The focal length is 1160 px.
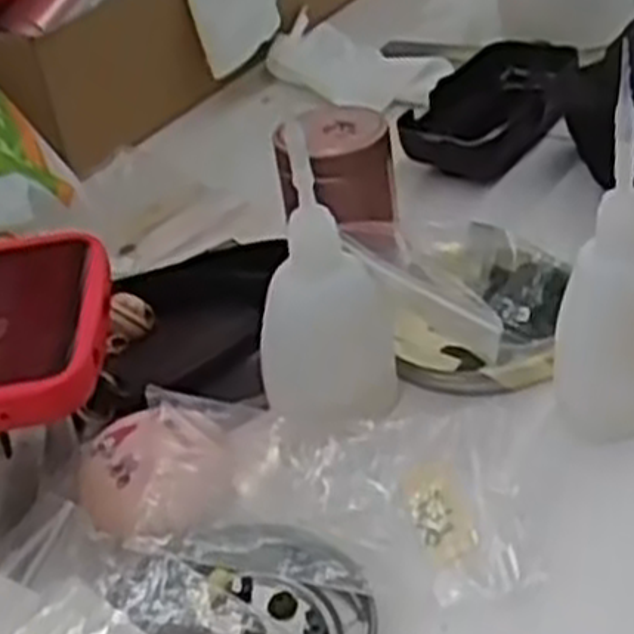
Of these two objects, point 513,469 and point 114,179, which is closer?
point 513,469

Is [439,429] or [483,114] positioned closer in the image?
[439,429]

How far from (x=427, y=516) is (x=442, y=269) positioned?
9.4cm

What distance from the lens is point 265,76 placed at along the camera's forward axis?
2.120 feet

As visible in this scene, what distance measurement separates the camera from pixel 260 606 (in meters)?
0.339

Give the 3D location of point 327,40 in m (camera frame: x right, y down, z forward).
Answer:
(0.006, -0.158, 0.654)

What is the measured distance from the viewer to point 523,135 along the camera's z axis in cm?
53.8

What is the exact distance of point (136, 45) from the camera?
1.903 ft

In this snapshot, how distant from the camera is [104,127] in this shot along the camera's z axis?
0.577 meters

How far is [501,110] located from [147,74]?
181 millimetres

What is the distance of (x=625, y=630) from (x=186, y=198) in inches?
11.98

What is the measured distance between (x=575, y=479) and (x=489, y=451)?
1.08 inches

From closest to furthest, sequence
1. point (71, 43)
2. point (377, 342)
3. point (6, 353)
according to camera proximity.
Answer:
point (6, 353)
point (377, 342)
point (71, 43)

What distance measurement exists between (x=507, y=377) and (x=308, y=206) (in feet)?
0.315

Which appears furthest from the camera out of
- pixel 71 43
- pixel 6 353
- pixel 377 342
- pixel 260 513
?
pixel 71 43

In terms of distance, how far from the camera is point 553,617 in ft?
1.034

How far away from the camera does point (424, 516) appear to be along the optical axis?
355 millimetres

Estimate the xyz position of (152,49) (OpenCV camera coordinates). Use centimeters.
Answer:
(-8.4, -13.6, 58.9)

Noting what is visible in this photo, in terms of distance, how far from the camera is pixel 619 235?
1.150 feet

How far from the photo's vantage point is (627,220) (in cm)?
34.6

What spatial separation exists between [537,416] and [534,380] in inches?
0.79

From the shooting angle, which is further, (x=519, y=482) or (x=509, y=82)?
(x=509, y=82)

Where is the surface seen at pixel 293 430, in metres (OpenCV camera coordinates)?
(-0.007, 0.037, 0.378)
